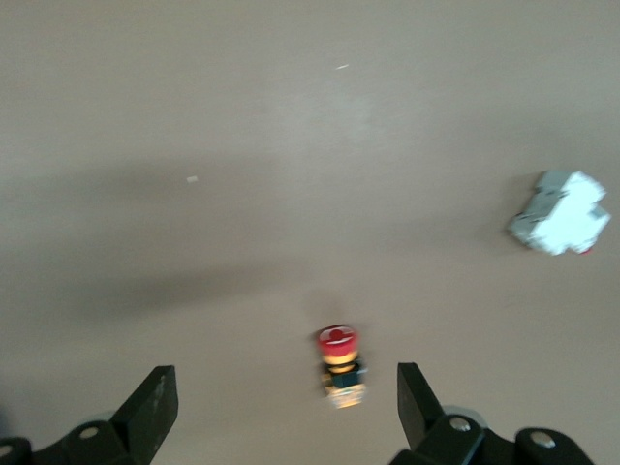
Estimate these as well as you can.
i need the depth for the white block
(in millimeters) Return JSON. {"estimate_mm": 368}
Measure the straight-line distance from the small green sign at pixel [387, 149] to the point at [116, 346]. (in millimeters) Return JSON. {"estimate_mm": null}
